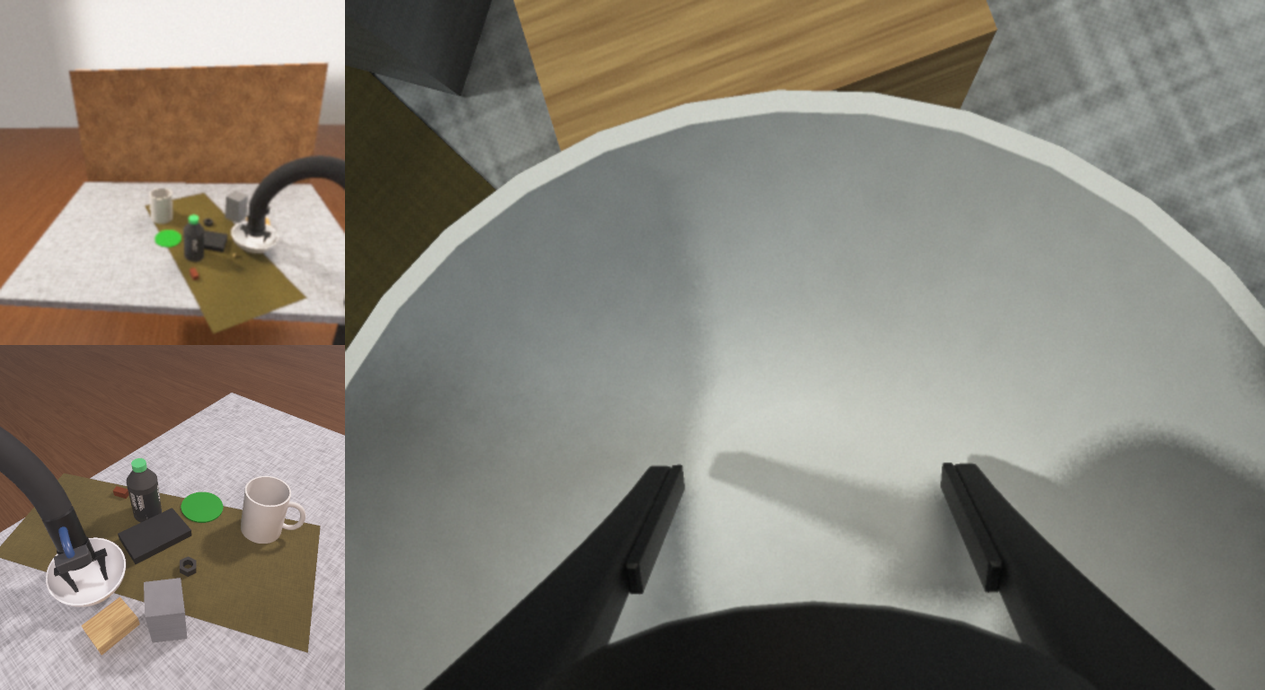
<question>Need depth of the block seen at (744, 53) from the camera. Measure in meters. A rough figure will do.</question>
<answer>0.09 m.</answer>
<question>Please give distance of the block seen at (744, 53) from the point at (1162, 112). Measure in meters. A rough figure will do.</question>
<answer>Around 0.09 m, point to point.</answer>
<question>Find the distance between the bowl seen at (806, 383) and the camera. Measure in meters. A rough figure will do.</question>
<answer>Close to 0.11 m.</answer>
